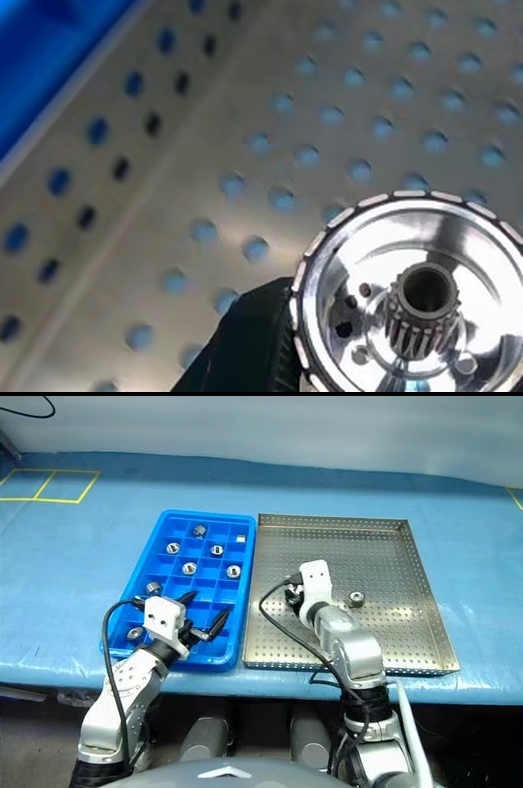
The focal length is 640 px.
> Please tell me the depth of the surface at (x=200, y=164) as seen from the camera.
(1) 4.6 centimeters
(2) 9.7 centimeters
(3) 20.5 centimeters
(3)
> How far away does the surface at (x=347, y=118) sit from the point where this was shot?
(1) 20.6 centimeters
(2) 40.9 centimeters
(1)
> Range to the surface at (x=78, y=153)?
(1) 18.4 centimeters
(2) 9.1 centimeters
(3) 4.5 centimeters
(1)
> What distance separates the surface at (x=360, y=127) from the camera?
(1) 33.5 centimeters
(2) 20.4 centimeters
(2)
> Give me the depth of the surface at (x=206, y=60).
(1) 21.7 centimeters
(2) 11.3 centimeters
(1)
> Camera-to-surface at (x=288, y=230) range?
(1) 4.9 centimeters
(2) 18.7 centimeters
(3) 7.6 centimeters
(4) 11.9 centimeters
(2)
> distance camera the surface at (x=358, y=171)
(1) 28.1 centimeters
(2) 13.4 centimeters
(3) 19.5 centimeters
(3)
